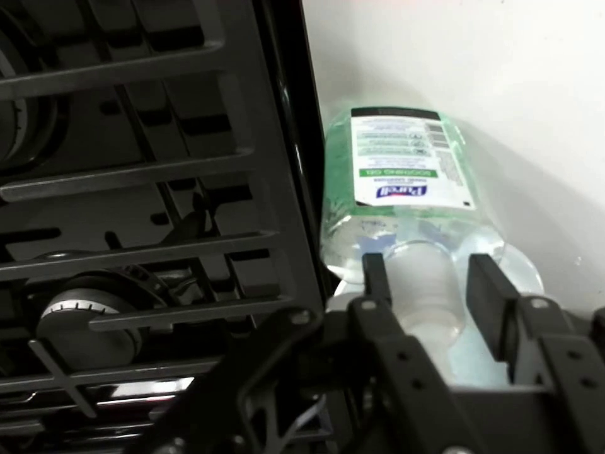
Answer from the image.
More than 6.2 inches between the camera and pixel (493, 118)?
Yes.
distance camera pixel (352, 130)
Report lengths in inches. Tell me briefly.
Measured from the camera, pixel (352, 130) is 8.4 inches away.
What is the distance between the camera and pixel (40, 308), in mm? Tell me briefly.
Pixel (40, 308) sits 336 millimetres from the camera.
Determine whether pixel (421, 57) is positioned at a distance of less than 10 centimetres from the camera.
No.
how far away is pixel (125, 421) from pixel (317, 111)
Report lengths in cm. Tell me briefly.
The direct distance between pixel (317, 111) and pixel (125, 421) works out to 29.9 centimetres.
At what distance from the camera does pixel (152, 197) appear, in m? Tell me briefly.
From the lens, pixel (152, 197) is about 0.283 metres away.
